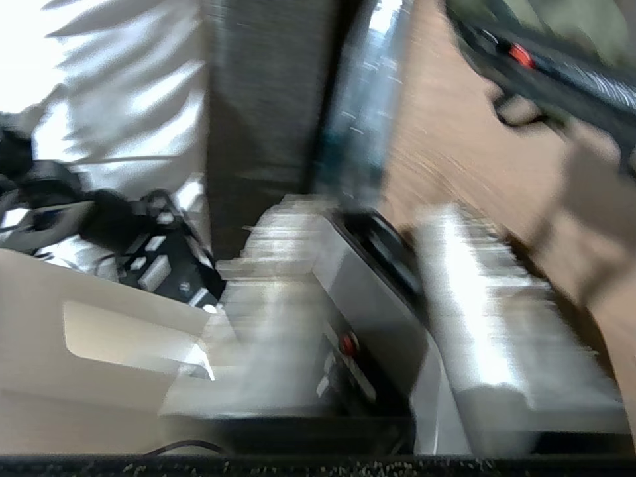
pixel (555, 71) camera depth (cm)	36.1
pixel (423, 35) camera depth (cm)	70.0
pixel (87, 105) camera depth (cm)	65.5
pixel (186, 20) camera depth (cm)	64.5
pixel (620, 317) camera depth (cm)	47.4
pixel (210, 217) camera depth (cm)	84.9
